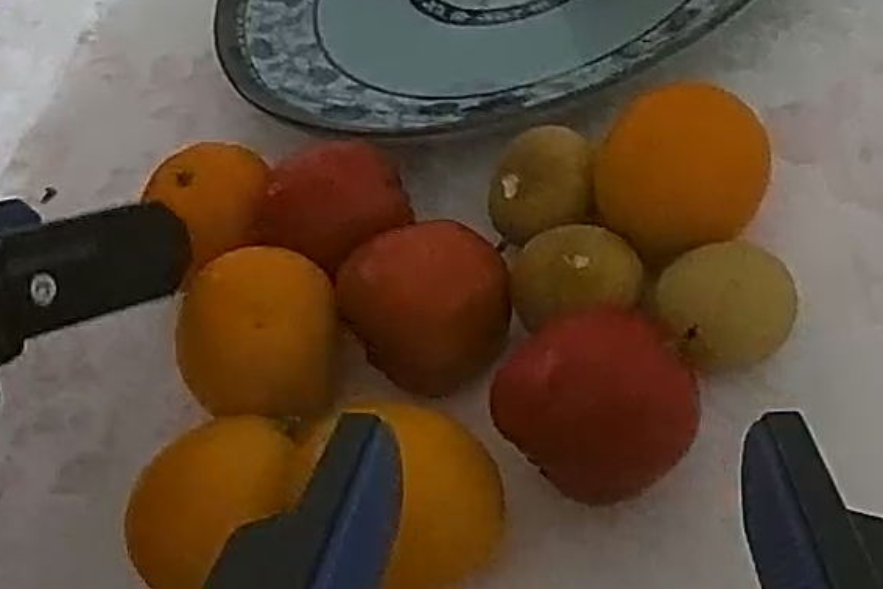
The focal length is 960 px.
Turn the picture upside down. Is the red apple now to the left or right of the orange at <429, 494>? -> Left
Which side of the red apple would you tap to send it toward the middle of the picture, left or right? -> Right
